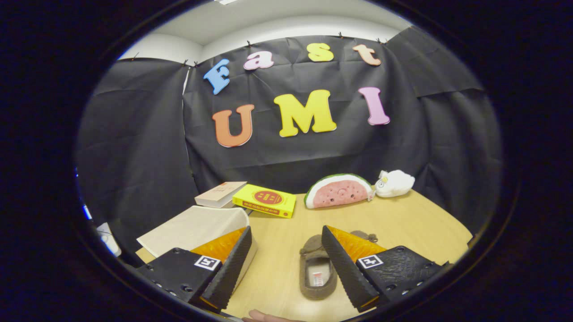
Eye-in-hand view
> Depth to the spot at pixel <268, 79>, please. (in cm) Roughly is fine. Answer in JSON.
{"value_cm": 88}
> Let me check the distance from the spot at pixel <403, 139> to the spot at pixel <260, 112>. (in cm) Roughly is fine. Answer in JSON.
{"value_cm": 103}
> camera distance: the spot at pixel <403, 139> less than the spot at pixel <211, 137>? Answer in JSON.
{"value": true}
> What's the distance from my viewpoint to the spot at pixel <178, 129> in cm? Roughly is fine. Answer in JSON.
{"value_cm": 90}
> Does the spot at pixel <285, 226> lie farther from the camera than the spot at pixel <238, 126>? Answer in JSON.
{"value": false}
> the depth at the spot at pixel <260, 112> in cm? Roughly is fine. Answer in JSON.
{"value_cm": 92}
